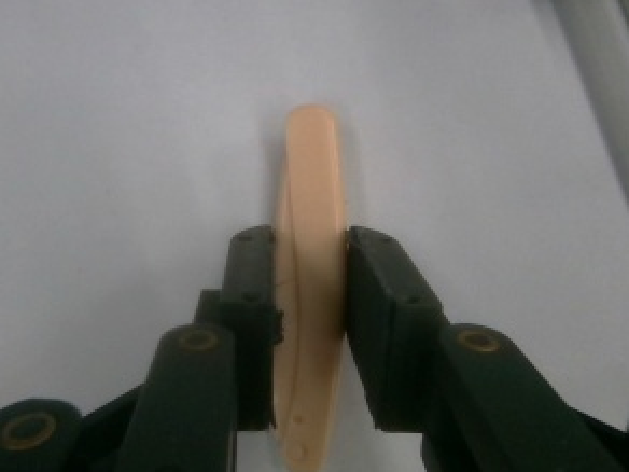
Camera-to-point [192, 350] range, in centimeters? Format: JSON
Answer: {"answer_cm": 6.2}
Where along the depth axis is point [429, 151], counting from the camera, in centimeters? Format: JSON
Answer: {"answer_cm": 12.1}
For this image, determine the depth of the pale flat stick at [309, 255]. I need it in centimeters. Format: JSON
Answer: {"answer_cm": 8.8}
Point [406, 361] is how far from the camera, in centimeters? Format: JSON
Answer: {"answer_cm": 7.1}
